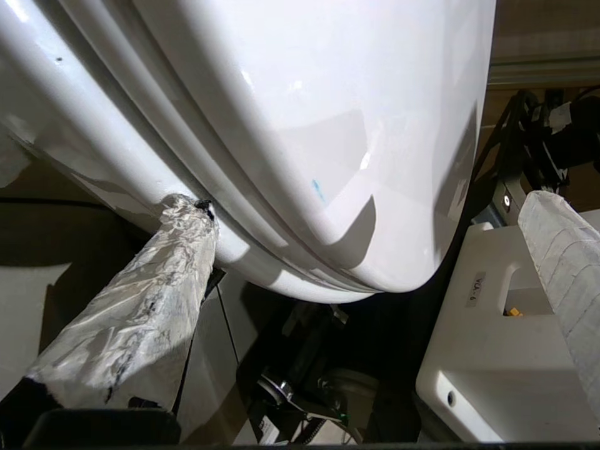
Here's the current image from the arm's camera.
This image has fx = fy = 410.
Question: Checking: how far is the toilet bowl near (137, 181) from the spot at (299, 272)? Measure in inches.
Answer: About 3.0 in.

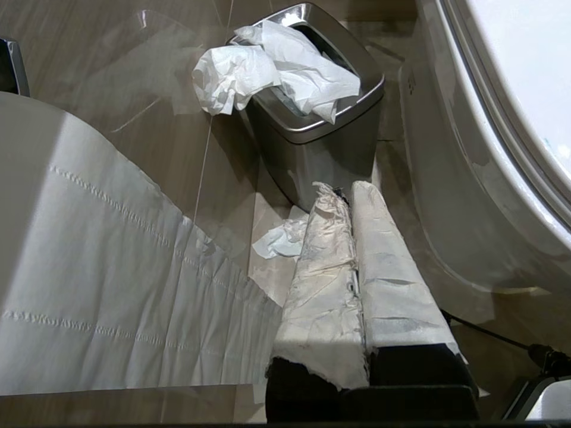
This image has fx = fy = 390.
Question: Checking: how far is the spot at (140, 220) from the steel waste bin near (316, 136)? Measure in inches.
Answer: About 14.9 in.

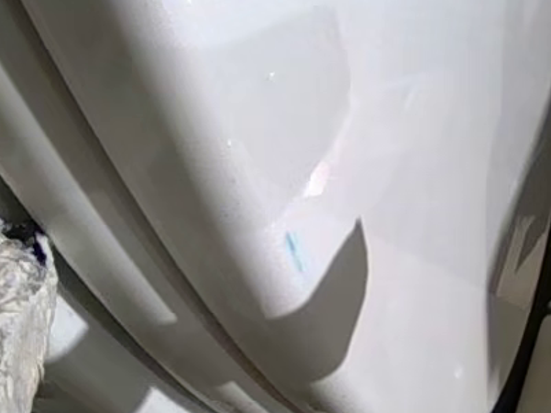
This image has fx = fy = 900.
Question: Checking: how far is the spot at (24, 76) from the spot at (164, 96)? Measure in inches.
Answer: About 0.7 in.

